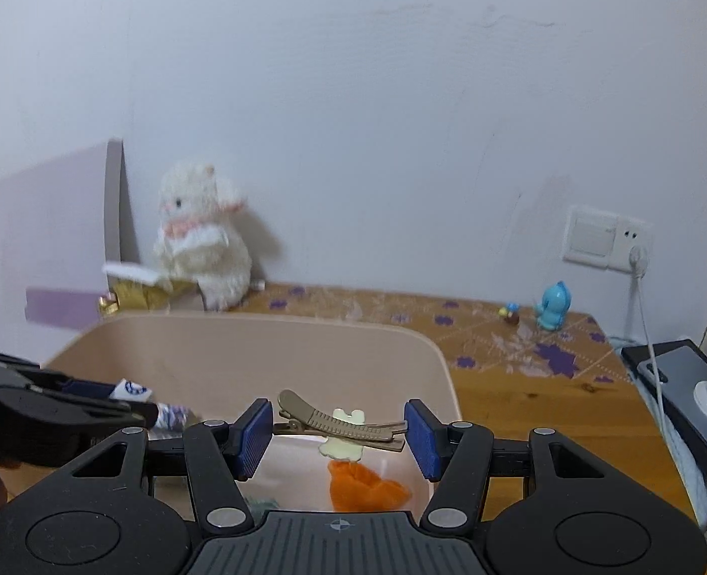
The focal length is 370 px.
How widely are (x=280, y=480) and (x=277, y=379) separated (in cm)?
8.5

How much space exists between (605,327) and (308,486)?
57.9 centimetres

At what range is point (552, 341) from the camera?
1.569 feet

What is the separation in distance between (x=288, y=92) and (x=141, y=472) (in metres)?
0.573

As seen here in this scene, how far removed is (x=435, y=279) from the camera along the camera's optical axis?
599 mm

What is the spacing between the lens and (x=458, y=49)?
1.482 feet

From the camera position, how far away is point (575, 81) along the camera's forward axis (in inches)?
16.93

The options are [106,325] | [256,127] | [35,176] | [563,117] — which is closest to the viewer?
[106,325]

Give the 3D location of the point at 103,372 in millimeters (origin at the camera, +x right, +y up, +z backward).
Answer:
(-227, -72, -280)

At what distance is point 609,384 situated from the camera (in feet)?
1.268

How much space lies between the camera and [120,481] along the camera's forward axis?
57mm

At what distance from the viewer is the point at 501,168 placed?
0.512 meters

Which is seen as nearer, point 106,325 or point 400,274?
point 106,325

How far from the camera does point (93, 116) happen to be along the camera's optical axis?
0.575 metres

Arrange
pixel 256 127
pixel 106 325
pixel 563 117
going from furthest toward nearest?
pixel 256 127, pixel 563 117, pixel 106 325

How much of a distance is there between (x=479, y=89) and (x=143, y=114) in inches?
22.46

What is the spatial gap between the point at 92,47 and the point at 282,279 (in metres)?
0.650

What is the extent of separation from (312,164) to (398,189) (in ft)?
0.451

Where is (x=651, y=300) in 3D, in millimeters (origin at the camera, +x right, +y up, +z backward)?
(543, -8, -527)

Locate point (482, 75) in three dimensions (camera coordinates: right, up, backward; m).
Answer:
(0.188, 0.310, -0.461)

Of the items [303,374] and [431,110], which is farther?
[431,110]

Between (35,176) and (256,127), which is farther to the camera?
(35,176)

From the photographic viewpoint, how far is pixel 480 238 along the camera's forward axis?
0.559m
